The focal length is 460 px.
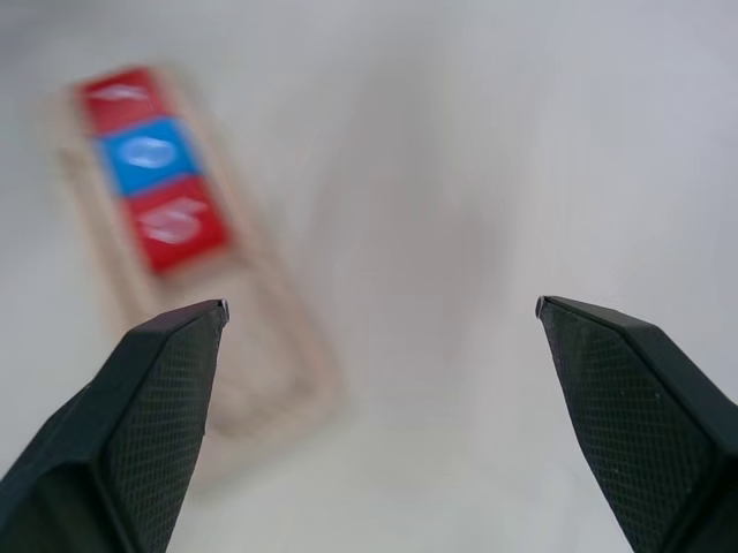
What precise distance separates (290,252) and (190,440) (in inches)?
4.22

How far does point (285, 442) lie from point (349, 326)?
0.151ft

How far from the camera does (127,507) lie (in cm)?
5.9

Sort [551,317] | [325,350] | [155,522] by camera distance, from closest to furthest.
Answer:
[155,522]
[551,317]
[325,350]

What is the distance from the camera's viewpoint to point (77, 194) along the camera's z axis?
0.190 meters

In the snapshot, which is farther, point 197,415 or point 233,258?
point 233,258

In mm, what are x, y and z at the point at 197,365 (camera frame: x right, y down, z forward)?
(-31, 17, 85)

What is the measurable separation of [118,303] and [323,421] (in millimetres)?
91

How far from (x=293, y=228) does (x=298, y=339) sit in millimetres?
46

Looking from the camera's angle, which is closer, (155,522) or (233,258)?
(155,522)

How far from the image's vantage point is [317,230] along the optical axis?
185 millimetres

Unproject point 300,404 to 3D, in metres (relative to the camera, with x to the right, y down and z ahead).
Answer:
(-0.022, 0.045, 0.158)

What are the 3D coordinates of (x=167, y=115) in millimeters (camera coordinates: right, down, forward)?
(-87, -71, 201)

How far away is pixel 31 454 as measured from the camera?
5.5cm

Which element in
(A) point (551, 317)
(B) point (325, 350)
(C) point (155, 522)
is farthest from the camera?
(B) point (325, 350)

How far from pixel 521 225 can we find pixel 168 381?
0.522 feet

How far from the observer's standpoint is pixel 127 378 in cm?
6.4

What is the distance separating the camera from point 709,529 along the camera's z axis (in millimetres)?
58

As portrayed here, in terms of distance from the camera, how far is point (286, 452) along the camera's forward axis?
0.150m

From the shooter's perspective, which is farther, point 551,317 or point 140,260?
point 140,260

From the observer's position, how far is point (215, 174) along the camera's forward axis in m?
0.193

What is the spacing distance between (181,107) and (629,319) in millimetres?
200

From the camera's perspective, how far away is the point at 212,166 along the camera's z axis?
19.4 cm
